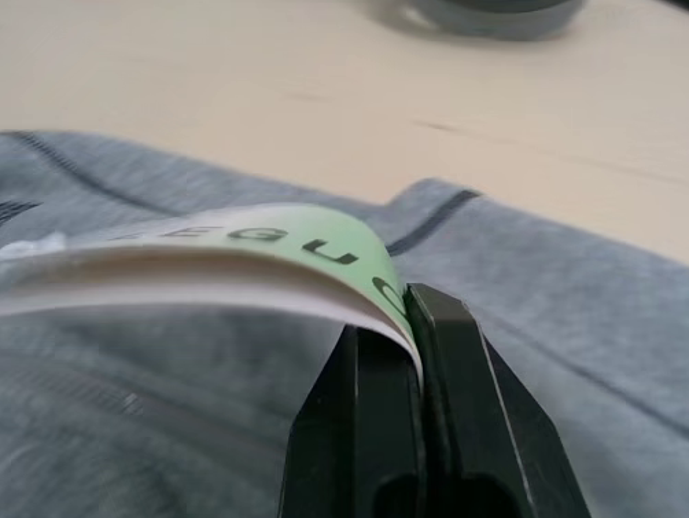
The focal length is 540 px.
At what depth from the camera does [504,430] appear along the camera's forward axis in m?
0.06

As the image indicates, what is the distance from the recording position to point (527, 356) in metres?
0.16

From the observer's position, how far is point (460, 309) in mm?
77

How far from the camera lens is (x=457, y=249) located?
208 millimetres

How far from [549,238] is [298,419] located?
6.73 inches

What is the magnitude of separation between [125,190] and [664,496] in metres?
0.21

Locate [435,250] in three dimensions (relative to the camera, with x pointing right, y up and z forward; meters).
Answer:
(0.035, 0.003, 0.208)

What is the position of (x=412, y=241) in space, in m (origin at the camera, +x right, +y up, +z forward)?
(0.026, 0.007, 0.211)

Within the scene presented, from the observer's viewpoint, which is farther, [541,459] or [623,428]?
[623,428]

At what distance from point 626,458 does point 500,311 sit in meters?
0.06

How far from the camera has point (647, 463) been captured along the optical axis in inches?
5.38

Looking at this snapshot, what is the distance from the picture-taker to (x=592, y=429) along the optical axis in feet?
0.47

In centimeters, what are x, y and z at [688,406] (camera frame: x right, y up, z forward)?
(10.1, -4.3, 15.6)

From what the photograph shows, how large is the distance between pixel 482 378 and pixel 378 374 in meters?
0.01

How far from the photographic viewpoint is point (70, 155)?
0.763ft

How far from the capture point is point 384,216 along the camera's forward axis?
21.9cm

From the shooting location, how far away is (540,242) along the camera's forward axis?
0.21 metres

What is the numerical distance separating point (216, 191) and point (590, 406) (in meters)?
0.16

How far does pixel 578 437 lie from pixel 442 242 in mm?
91
